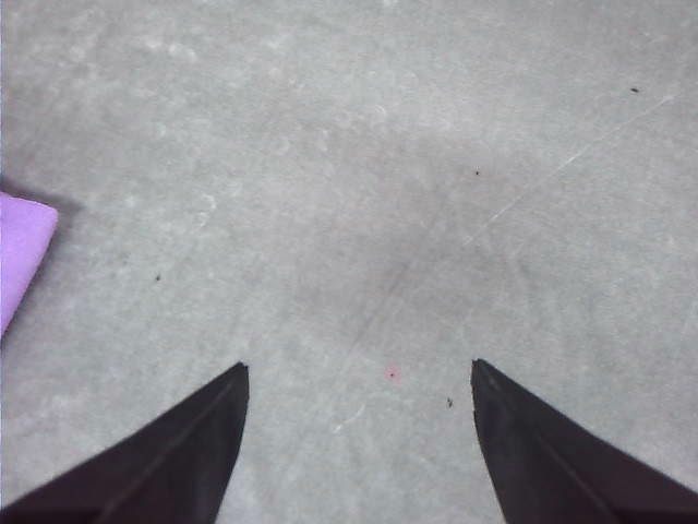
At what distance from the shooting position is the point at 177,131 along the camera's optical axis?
0.337 meters

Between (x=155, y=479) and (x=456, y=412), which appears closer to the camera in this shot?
(x=155, y=479)

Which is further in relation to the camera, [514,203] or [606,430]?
[514,203]

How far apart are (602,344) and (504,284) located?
2.67 inches

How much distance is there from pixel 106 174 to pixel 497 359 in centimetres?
27.9

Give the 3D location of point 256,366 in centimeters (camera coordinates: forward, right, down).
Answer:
(29.8, -6.1, 6.4)

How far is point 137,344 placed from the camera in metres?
0.300

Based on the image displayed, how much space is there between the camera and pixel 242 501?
279 mm

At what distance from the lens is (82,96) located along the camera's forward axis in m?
0.343

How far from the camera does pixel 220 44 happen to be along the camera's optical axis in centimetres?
35.5

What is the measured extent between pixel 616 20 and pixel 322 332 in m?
0.312

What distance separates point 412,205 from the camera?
0.325 meters

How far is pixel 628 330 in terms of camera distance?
305 millimetres

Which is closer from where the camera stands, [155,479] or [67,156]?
[155,479]

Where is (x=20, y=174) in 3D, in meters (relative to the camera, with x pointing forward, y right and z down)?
(0.328, -0.224, -0.057)

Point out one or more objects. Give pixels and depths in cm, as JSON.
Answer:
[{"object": "cloth", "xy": [21, 255], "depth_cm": 28.8}]

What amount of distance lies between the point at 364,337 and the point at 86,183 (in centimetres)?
20.9

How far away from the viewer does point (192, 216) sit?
12.65 inches
